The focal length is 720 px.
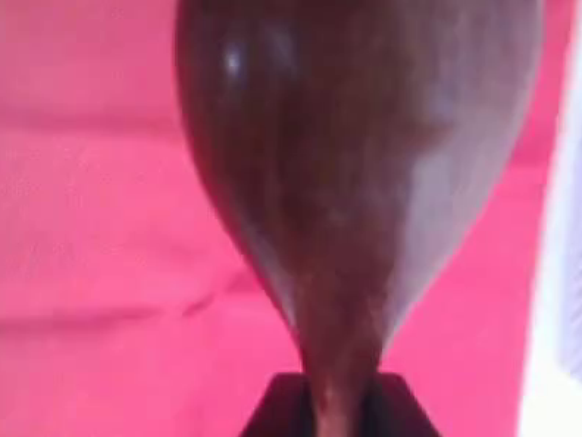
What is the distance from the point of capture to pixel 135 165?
222 millimetres

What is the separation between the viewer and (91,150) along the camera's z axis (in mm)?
216

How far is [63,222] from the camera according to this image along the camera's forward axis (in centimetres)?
21.8

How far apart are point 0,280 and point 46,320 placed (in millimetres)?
18

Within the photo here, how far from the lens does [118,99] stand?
0.706 feet

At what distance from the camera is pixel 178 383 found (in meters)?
0.24

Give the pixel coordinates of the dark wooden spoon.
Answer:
(359, 106)

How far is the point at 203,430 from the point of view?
0.824 feet

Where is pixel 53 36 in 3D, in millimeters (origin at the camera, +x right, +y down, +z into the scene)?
(-65, -50, 205)

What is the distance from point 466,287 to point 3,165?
0.17m

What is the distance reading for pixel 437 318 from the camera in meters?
0.28

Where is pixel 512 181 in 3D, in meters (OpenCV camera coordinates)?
(0.087, -0.014, 0.280)

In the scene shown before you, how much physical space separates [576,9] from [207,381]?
0.631 ft

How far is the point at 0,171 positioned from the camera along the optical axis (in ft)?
0.68

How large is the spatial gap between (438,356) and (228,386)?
0.09 metres

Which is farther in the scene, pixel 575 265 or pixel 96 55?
pixel 575 265

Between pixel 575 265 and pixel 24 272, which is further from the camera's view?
pixel 575 265

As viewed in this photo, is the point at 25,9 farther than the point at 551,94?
No
